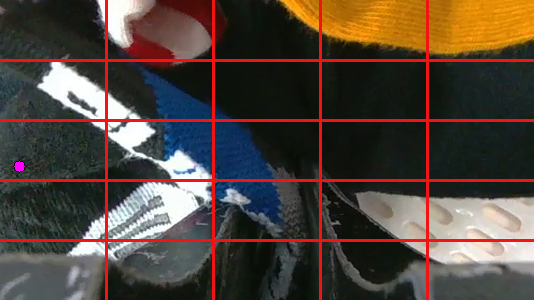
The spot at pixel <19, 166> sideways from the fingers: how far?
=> 6.6 cm to the left, more or less.
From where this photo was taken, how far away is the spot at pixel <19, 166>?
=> The spot at pixel <19, 166> sits about 11.8 cm away.
